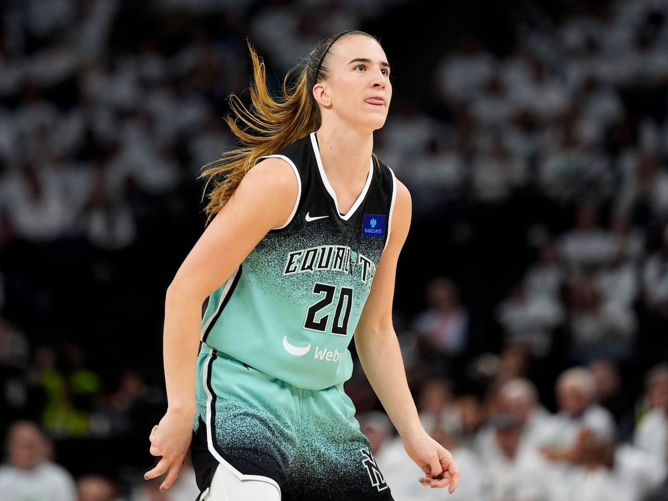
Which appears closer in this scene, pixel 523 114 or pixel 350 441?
pixel 350 441

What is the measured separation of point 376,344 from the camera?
26.9 feet

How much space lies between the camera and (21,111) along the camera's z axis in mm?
27798

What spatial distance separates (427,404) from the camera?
18966 millimetres

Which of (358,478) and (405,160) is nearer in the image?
(358,478)

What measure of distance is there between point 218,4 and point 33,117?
18.6 ft

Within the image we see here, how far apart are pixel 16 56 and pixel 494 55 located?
7137 mm

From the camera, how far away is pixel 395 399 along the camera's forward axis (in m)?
8.06

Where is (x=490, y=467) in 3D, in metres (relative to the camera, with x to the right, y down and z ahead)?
(1.42, 1.97, 17.76)

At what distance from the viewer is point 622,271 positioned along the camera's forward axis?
2263cm

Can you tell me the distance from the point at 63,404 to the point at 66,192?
5953 mm

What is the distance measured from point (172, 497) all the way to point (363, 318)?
9.08 m

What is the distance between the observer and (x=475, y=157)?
26.9 metres

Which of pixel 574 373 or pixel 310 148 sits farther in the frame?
pixel 574 373

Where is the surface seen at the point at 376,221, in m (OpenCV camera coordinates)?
(0.17, -0.11, 7.80)

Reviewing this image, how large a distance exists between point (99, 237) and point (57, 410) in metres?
4.43

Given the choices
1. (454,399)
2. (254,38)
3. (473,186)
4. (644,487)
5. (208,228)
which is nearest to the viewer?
(208,228)

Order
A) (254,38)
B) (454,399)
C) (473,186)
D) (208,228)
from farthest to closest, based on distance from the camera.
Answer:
(254,38), (473,186), (454,399), (208,228)

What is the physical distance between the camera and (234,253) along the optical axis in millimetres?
7119

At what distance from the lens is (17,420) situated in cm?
1979

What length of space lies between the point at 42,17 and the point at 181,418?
78.9 ft

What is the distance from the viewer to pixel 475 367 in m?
21.1

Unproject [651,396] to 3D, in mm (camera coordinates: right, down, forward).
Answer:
(2887, 1331, 17802)
